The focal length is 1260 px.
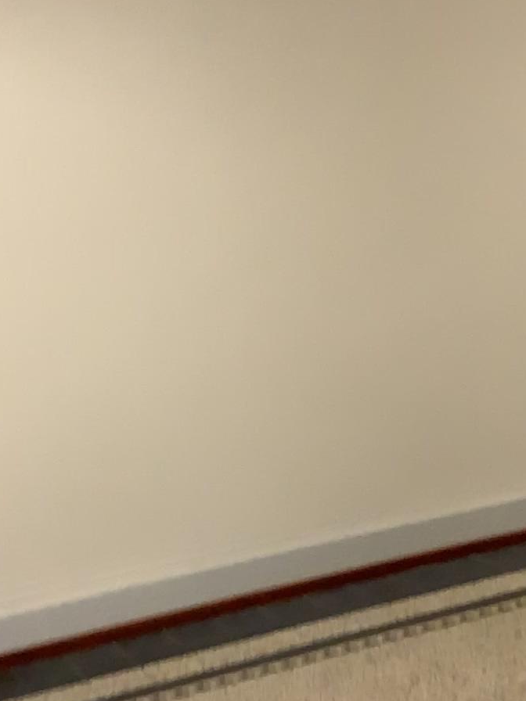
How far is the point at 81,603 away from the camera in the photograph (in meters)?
4.82

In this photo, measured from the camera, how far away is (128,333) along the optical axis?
4.88 meters

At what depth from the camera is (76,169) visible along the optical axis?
4.79 metres

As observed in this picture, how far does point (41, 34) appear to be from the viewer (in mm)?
4725

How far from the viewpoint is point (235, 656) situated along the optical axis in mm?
4554
